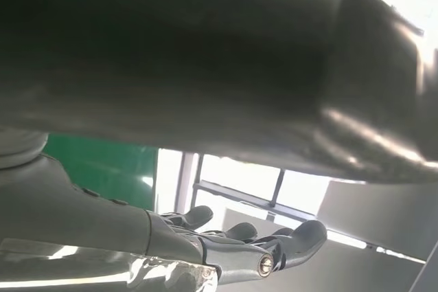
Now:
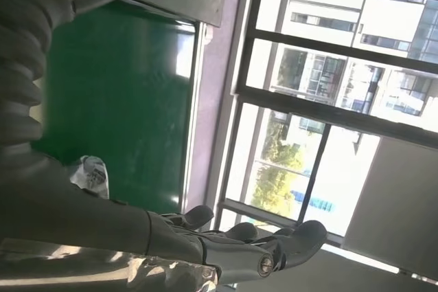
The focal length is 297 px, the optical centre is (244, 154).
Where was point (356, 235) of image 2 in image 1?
[327, 214]
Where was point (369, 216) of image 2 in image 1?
[338, 196]
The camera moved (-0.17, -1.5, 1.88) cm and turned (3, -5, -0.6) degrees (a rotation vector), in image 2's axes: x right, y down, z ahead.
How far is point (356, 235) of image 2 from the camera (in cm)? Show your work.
Same point in image 1: (327, 214)
Lens distortion: small
Without the rotation = (327, 214) rotated by (-3, 5, 0.6) degrees = (356, 233)
Disparity in y = 233 - 235 = -2 px, too small to triangulate
Estimated depth ≈ 313.7 cm
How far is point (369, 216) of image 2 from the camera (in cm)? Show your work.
Same point in image 1: (338, 196)
Lens distortion: small
Without the rotation = (338, 196) rotated by (-3, 5, 0.6) degrees = (368, 215)
Disparity in x = 368 - 369 = -1 px, too small to triangulate
Estimated depth ≈ 305.5 cm
